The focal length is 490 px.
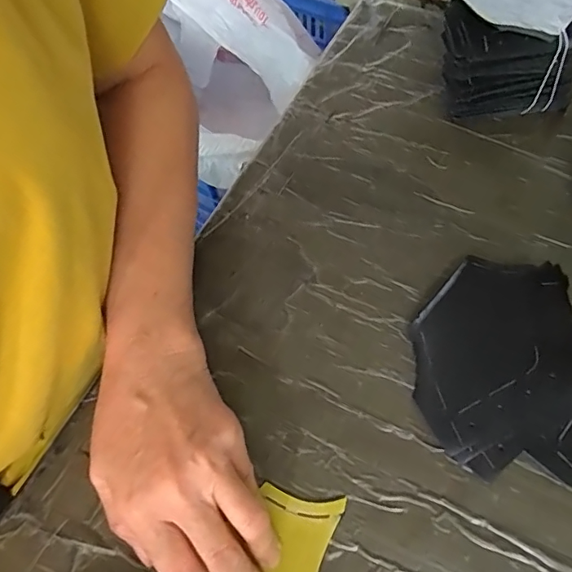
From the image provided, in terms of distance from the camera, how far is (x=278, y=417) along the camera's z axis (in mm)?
329

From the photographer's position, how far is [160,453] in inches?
10.17

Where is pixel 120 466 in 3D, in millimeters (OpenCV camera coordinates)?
(-84, 91, 263)

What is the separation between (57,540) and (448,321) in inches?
10.92

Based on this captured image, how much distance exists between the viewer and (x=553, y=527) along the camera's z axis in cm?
29.0

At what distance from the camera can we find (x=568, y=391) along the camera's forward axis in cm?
31.5

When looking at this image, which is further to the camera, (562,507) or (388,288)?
(388,288)

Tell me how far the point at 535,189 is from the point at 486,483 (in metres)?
0.240

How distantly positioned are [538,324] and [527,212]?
106 millimetres

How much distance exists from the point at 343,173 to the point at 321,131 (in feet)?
0.165

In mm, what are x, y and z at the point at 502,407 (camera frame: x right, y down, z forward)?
(139, 77, 310)

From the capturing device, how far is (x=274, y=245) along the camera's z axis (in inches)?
15.30

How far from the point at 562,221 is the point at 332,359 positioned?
0.220 meters

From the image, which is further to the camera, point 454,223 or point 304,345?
point 454,223

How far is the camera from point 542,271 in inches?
14.09

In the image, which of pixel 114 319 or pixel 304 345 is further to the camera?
pixel 304 345

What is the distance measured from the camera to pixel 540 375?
1.038 ft

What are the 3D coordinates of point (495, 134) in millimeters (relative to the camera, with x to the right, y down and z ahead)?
(188, -137, 421)

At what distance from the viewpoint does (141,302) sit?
0.288 metres

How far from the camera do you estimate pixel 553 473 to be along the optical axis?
0.984 ft

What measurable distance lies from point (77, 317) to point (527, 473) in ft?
0.916

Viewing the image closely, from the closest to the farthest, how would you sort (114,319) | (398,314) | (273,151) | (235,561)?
(235,561) < (114,319) < (398,314) < (273,151)

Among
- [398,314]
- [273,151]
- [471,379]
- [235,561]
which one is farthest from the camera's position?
[273,151]
